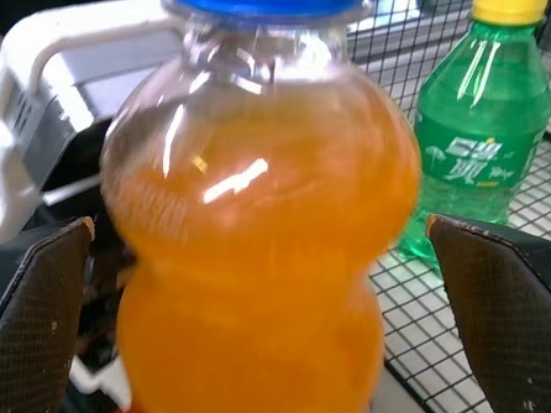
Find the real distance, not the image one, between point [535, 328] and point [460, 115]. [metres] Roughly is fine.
Roughly 0.19 metres
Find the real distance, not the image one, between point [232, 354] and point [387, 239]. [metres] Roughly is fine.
Roughly 0.04 metres
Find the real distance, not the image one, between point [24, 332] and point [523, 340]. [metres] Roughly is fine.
Roughly 0.07 metres
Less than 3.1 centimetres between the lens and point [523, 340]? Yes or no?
No
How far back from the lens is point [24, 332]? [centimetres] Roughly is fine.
Roughly 6 centimetres
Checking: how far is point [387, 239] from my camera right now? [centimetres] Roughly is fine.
Roughly 9 centimetres
